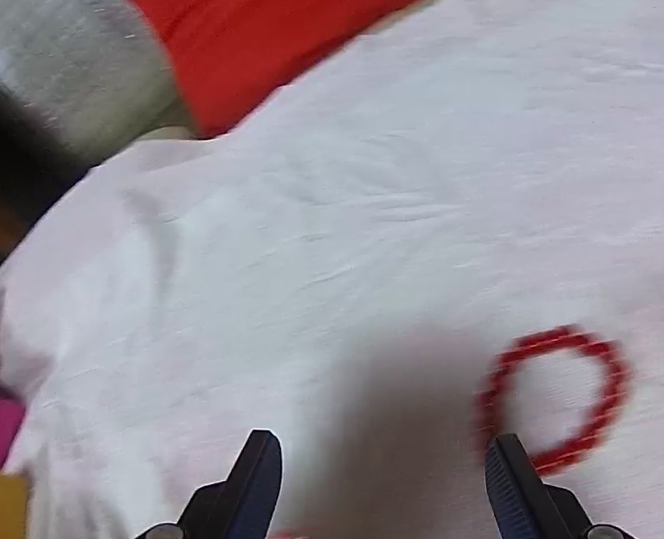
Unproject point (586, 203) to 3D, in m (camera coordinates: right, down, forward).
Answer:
(0.127, -0.036, 0.224)

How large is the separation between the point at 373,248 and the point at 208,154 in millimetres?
377

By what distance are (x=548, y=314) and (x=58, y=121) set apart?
3.561 ft

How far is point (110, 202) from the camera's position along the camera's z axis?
1.920ft

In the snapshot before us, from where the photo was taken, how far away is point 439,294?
24.3 centimetres

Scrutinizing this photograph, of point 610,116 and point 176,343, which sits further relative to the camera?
point 176,343

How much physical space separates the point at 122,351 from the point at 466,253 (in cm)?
33.9

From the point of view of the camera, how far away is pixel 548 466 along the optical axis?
0.16m

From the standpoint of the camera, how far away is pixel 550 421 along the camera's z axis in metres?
0.18

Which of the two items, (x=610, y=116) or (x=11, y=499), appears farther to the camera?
(x=11, y=499)

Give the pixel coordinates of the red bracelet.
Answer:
[555, 397]

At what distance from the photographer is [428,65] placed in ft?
1.33

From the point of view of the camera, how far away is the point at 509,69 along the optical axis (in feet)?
1.09

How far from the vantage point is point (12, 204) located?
89.3 centimetres

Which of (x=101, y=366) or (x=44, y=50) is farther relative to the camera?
(x=44, y=50)

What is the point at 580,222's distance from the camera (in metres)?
0.22

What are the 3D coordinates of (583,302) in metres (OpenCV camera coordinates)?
(0.110, 0.013, 0.197)

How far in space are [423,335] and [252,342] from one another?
124 millimetres
